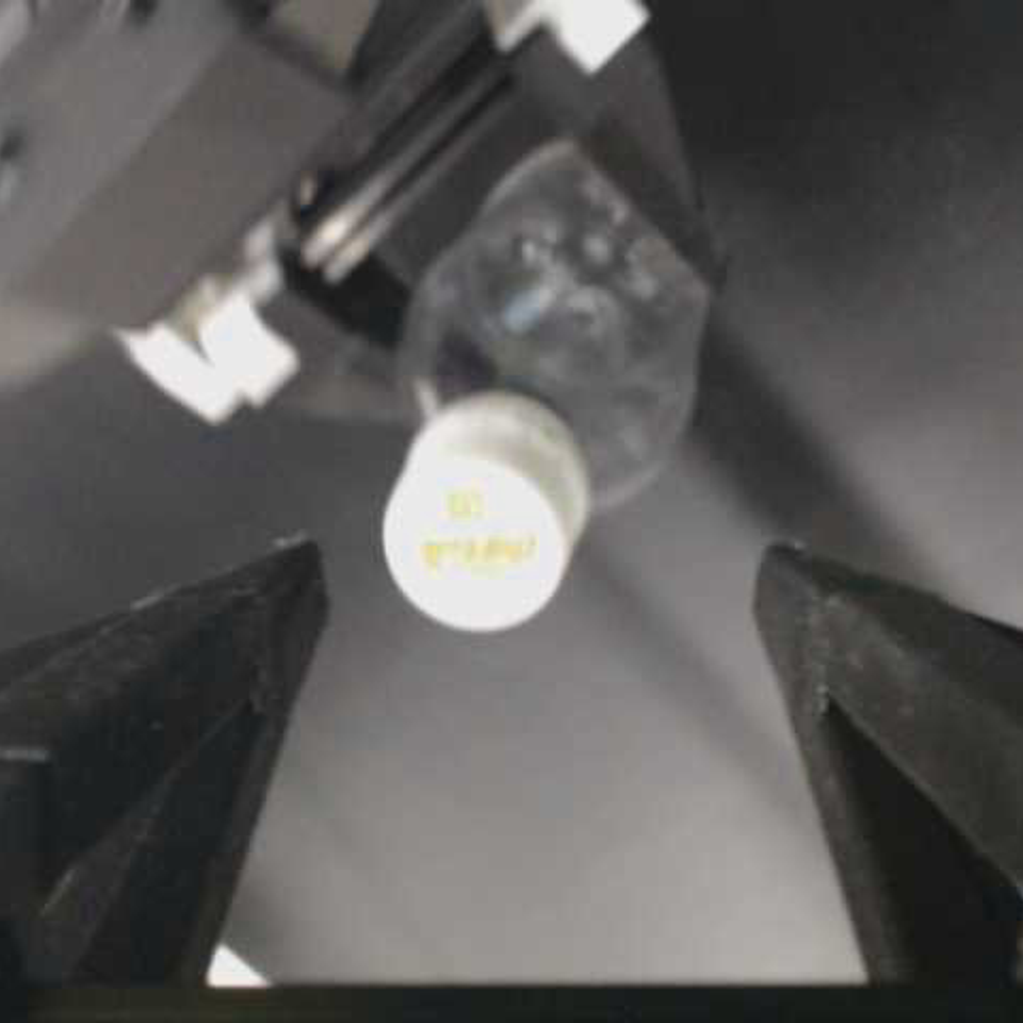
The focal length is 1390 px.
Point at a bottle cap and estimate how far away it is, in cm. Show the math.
Position in the image: (480, 523)
Opposite edges: (440, 624), (533, 402)
Size in the image = sqrt((533 - 440)^2 + (624 - 402)^2) = 241 px
Actual size: about 4.2 cm
Distance = focal length * actual size / size in the image = 1390 * 4.2 / 241 = 24.2 cm
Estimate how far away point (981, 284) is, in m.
0.388
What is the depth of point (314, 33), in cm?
20.4
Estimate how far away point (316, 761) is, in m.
0.499
